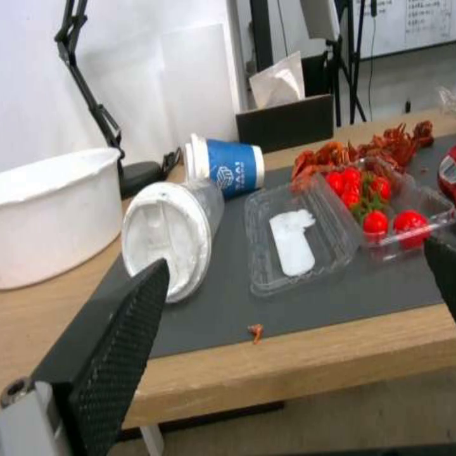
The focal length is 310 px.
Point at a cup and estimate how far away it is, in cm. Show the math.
Location: (173, 219)
Opposite edges: (123, 223), (211, 247)
Size in the image = √((211 − 123)² + (247 − 223)²) = 91 px
Actual size ≈ 8.4 cm
Distance from the camera = focal length × actual size ÷ size in the image = 310 × 8.4 ÷ 91 = 28.6 cm
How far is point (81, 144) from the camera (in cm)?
80.6
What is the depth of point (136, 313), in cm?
9.4
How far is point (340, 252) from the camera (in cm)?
31.0
